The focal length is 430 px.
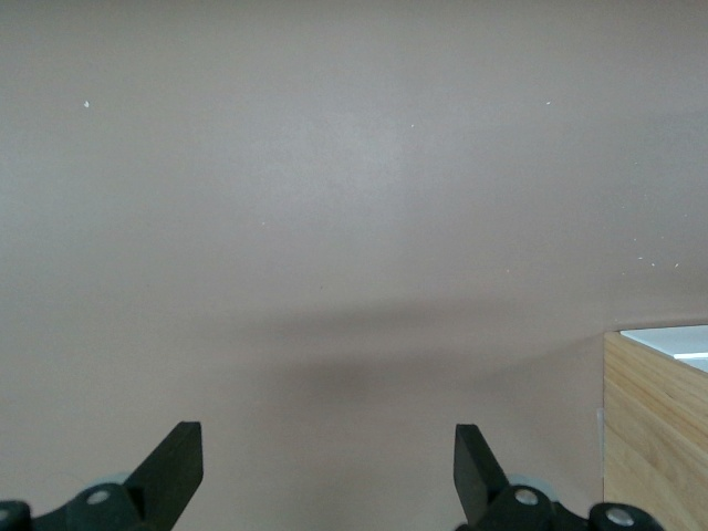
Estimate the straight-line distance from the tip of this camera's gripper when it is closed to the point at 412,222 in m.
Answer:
0.394

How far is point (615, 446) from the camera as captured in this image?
1.757 ft

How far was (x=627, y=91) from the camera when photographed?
508 millimetres

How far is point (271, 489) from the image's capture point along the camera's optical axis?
1.890 feet

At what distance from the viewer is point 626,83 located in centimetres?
50.7

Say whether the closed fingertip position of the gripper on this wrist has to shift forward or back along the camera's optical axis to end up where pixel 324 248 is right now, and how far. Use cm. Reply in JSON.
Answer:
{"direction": "forward", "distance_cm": 37.2}

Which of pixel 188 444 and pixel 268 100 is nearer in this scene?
pixel 188 444

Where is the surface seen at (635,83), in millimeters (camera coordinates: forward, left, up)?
(507, -332, 223)

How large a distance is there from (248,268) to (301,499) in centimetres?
32.1

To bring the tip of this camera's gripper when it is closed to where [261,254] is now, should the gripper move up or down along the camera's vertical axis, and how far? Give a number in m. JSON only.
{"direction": "up", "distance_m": 0.082}

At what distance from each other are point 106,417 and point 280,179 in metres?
0.393

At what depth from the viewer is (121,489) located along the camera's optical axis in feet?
0.353

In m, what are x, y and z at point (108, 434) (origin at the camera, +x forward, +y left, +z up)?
(0.571, 0.334, -0.220)

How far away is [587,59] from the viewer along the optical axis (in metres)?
0.505

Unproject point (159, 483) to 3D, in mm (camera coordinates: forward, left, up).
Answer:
(118, 55, -59)

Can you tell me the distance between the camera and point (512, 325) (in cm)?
54.5

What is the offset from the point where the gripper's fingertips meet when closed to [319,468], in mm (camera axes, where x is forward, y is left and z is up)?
(407, 41, -203)

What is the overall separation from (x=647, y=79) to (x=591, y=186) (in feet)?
0.456

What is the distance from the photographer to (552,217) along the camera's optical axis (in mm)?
528

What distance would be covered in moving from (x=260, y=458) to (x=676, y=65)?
0.712 metres

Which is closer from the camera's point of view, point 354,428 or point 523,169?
point 523,169

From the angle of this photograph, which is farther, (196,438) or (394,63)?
(394,63)

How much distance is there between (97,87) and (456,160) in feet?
1.461

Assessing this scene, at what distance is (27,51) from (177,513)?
61.6 centimetres

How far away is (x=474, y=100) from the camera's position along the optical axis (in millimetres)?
512
